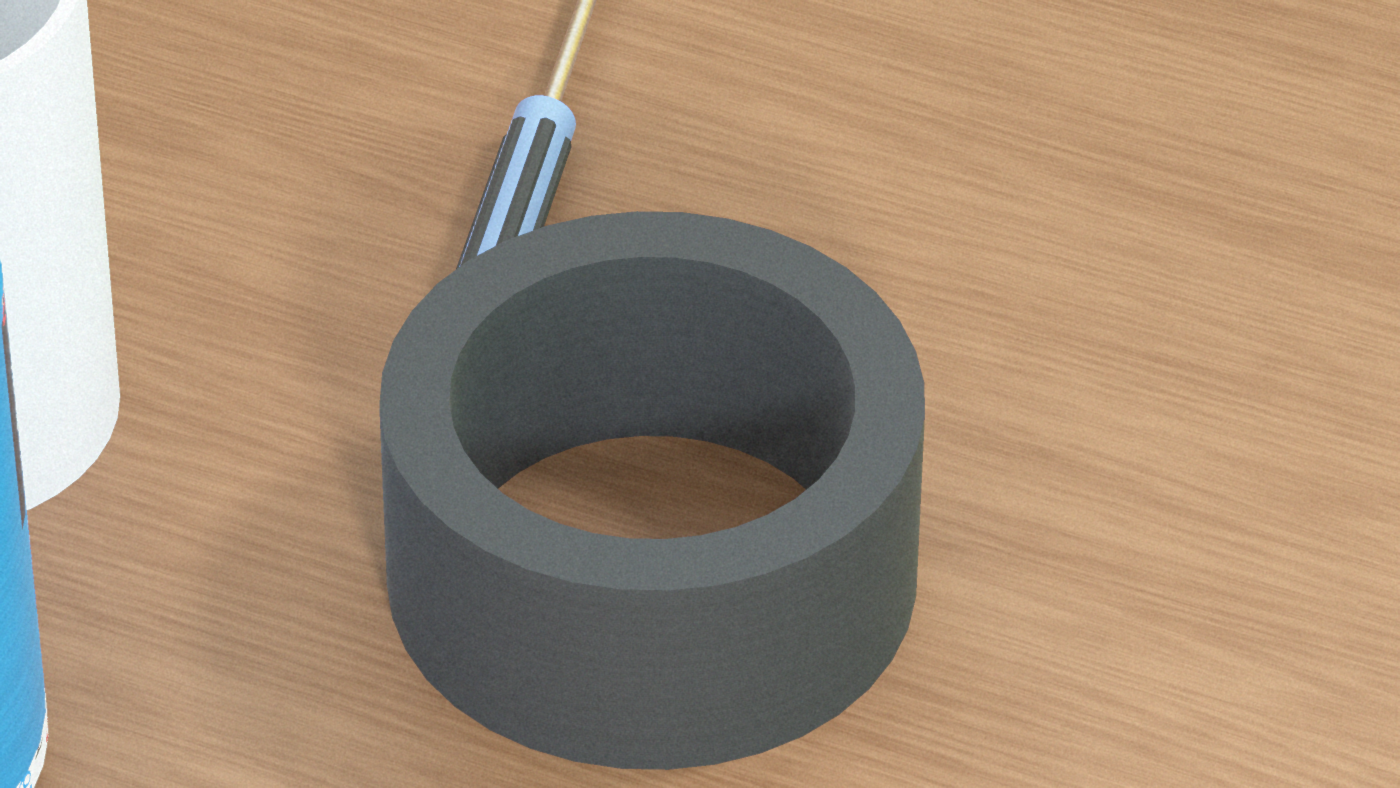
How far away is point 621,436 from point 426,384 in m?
0.07

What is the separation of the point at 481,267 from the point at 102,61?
150 millimetres

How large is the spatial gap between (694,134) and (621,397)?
0.09 meters

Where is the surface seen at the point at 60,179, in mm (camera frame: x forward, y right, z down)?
(1103, -119, -40)

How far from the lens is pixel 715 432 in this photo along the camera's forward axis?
1160 millimetres

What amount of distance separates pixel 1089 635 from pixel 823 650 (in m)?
0.06

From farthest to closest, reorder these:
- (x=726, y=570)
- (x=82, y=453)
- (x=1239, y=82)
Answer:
(x=1239, y=82) → (x=82, y=453) → (x=726, y=570)

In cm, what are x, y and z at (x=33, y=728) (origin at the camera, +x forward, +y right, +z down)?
(108.0, -12.2, 6.1)

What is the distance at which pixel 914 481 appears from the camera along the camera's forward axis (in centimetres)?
109.8

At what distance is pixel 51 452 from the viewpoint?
1.14 metres

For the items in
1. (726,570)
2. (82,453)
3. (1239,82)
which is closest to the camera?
(726,570)

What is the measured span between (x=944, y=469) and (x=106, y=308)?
6.56 inches

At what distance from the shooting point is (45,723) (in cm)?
109.2

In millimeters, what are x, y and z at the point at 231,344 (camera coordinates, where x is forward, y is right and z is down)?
(1182, -94, -10)

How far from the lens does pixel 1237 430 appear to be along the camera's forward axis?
116.6 centimetres

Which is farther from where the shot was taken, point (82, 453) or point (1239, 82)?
point (1239, 82)

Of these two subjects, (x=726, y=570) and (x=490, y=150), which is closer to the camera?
(x=726, y=570)

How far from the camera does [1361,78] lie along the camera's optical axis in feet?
4.08

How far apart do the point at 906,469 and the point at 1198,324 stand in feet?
0.39

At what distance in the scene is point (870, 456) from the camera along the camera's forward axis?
109.2 centimetres

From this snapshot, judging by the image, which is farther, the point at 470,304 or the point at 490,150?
the point at 490,150

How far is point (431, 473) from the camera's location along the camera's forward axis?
3.569 feet

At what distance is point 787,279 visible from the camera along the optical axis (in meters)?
1.13
